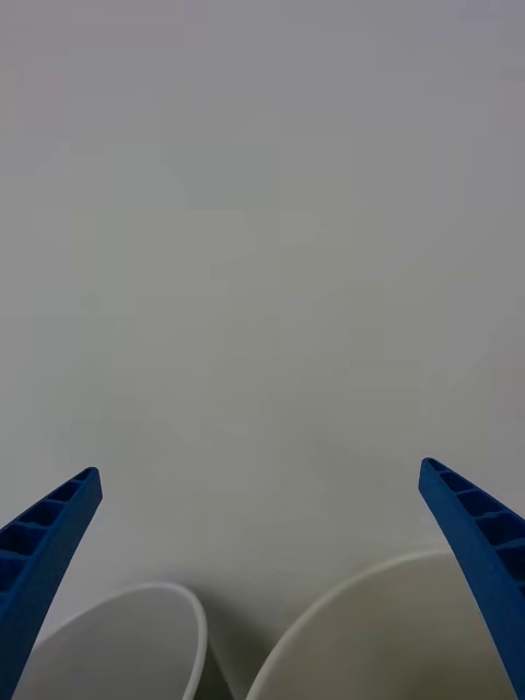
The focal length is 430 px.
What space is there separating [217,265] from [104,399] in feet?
0.462

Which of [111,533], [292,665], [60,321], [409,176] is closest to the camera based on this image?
[409,176]

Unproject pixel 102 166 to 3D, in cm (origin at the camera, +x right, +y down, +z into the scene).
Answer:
(-10.6, -12.3, 28.4)

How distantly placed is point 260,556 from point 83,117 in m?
0.329

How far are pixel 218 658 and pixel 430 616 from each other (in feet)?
0.626

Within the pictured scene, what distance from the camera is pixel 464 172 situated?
20.6 centimetres

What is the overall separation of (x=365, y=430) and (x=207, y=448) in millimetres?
112

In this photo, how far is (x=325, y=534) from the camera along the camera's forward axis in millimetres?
282

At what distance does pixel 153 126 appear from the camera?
0.265 metres

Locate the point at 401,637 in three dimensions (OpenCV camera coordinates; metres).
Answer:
(0.087, 0.176, 0.262)

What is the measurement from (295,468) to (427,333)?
4.64 inches

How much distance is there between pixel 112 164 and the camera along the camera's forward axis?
0.922ft

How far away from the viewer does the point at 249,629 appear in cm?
34.4

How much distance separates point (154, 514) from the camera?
0.345 metres

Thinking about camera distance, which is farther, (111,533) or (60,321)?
(111,533)

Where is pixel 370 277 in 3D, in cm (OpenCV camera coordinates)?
(6.0, -4.0, 23.4)

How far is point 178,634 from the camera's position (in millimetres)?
323

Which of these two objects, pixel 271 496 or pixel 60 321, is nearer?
pixel 271 496

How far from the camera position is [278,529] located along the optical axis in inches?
11.70

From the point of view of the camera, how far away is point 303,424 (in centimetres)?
26.7

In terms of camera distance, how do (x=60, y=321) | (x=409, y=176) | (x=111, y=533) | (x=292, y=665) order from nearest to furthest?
(x=409, y=176), (x=292, y=665), (x=60, y=321), (x=111, y=533)

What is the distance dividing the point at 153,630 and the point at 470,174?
388mm

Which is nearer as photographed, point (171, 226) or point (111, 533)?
point (171, 226)
